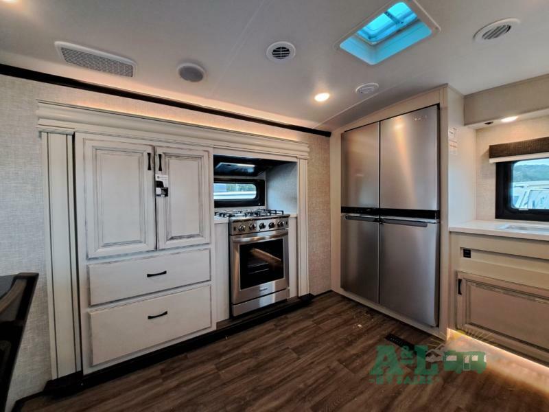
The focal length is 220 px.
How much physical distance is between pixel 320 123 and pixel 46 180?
2546mm

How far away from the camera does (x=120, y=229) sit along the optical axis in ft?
5.29

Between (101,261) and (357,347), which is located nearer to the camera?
(101,261)

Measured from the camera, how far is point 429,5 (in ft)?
3.55

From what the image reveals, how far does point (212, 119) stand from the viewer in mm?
2158

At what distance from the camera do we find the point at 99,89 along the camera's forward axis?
1.67m

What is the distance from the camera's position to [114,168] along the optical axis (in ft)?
5.22

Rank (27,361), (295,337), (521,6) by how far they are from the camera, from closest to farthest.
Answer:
(521,6) → (27,361) → (295,337)

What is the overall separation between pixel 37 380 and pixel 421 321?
9.83 feet

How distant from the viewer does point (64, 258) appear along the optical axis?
148cm

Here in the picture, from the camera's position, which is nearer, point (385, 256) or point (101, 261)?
point (101, 261)

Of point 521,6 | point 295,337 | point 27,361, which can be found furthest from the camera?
point 295,337

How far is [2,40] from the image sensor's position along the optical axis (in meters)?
1.22

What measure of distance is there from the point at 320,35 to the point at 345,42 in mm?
203

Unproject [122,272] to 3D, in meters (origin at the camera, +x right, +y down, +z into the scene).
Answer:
(-1.13, 0.50, 1.62)

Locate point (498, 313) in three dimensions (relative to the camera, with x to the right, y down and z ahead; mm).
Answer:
(1725, 827, 1679)

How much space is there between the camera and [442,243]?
1.93 metres

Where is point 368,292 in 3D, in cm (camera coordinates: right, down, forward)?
(106, 98, 246)

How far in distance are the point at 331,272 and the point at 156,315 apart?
2.16 m

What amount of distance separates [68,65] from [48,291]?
1504 millimetres

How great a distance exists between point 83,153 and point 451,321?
3.19m

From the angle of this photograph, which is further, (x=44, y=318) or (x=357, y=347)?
(x=357, y=347)

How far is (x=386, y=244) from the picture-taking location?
2.26 meters
